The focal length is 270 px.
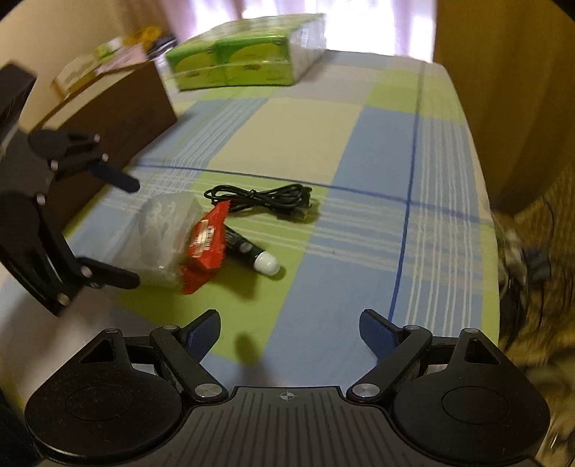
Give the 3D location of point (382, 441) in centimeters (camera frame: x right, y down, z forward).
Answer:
(1.8, 3.7, 4.0)

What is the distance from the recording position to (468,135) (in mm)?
272

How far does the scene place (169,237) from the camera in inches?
8.24

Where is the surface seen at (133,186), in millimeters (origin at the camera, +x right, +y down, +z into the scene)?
(-155, -63, 234)

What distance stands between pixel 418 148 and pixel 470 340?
257 millimetres

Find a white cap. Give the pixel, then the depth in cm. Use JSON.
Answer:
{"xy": [267, 263], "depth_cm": 19.6}

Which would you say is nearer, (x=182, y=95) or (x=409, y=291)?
(x=409, y=291)

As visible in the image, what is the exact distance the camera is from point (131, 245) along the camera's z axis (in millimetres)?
214

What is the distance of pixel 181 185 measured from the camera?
282 millimetres

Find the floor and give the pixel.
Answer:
(556, 335)

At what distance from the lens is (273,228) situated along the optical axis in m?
0.231

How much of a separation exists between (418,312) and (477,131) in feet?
2.009

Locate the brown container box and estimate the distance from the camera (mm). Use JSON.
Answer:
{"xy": [115, 119], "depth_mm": 283}

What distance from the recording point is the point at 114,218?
0.893 feet

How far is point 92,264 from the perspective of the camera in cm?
14.6

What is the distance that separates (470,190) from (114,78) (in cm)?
60.9

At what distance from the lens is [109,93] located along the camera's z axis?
0.254m

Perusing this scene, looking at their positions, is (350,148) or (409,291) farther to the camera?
(350,148)

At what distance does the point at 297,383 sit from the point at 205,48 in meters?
0.501

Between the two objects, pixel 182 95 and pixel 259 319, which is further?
pixel 182 95
